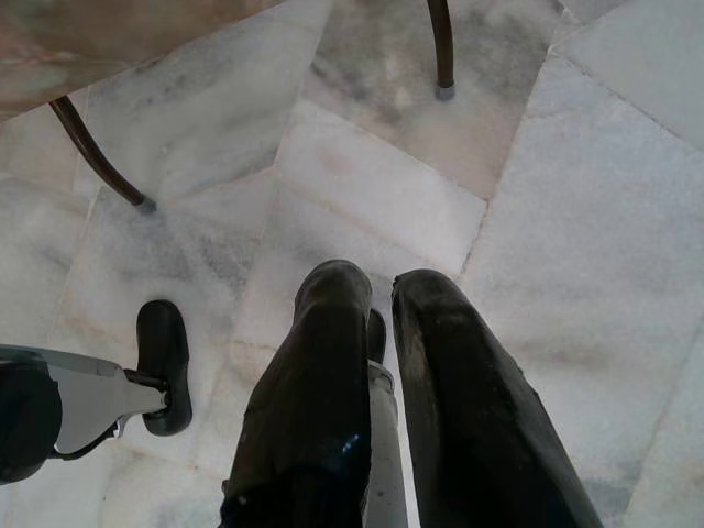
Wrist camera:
Input: Camera-to-pale marble floor at 572,198 range? I need it in cm.
Output: ~62.1 centimetres
Input: Please report the distance between the lens and the point at 615,482. I need it in cm.
Output: ~60.9 centimetres
Input: How far off is the point at 31,168 from whoever took this picture? I need it in cm.
Output: ~68.9 centimetres
Input: For this image, is the point at 139,101 less than 31 centimetres away from the camera? (yes/no)
Output: No
Input: I'd like the distance from the camera to the point at 616,105. I need it in cm.
Output: ~62.2 centimetres
Input: Estimate the camera's range to the point at 398,101. I need it in cm.
Output: ~63.7 centimetres
Input: Depth of the point at 128,267 from the viewer? I need it in cm.
Output: ~67.1 centimetres
